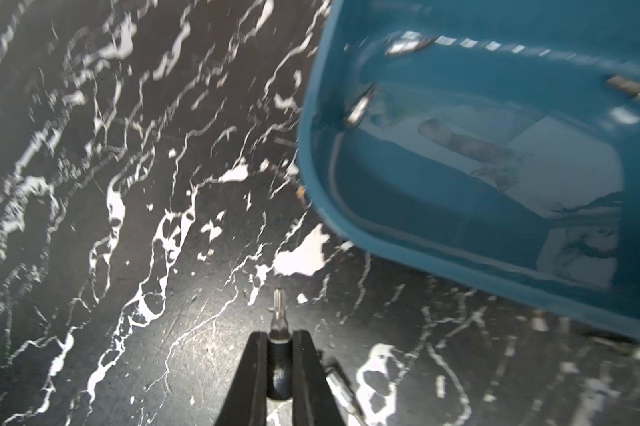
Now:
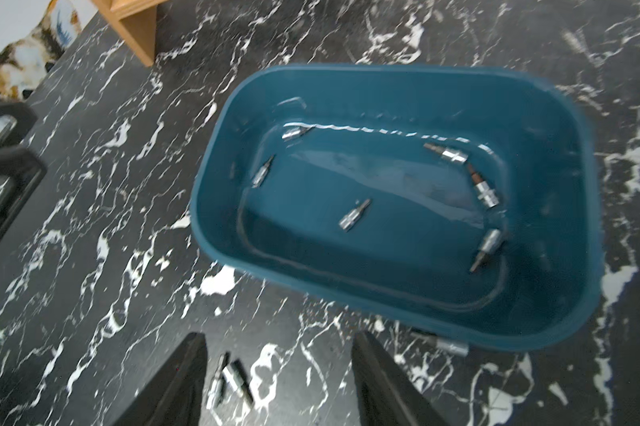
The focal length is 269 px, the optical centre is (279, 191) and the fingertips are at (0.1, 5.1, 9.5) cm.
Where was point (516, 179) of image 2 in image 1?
out of view
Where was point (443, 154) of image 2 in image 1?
out of view
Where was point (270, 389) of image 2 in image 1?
[387, 400]
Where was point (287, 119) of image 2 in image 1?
[394, 26]
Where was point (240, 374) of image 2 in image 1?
[343, 381]
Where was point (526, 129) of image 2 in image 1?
out of view
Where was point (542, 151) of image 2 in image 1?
out of view
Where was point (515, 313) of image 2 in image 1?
out of view
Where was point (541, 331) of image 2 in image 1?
out of view
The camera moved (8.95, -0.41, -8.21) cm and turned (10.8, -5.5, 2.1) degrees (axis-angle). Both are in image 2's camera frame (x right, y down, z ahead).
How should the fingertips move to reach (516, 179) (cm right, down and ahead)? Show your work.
In image 1: out of view, so can't triangulate
Depth ≈ 20.3 cm
Right of the camera = (x - centre x) · depth / focal length = (516 - 279) · 20.3 / 269 = 17.9 cm
Down from the camera = (y - centre y) · depth / focal length = (179 - 191) · 20.3 / 269 = -0.9 cm
Offset = (right, down, depth) - fingertips = (17.9, -0.9, 20.3) - (0.1, 5.1, 9.5) = (17.8, -6.0, 10.8) cm
Between the fingers? no
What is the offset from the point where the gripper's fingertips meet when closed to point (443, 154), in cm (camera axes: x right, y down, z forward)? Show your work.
In image 1: out of view, so can't triangulate
Depth ≈ 23.0 cm
Right of the camera ≈ 14.1 cm
Down from the camera ≈ -3.0 cm
Offset = (right, down, depth) - fingertips = (14.1, -3.0, 23.0) - (0.1, 5.1, 9.5) = (14.0, -8.1, 13.5) cm
Between the fingers? no
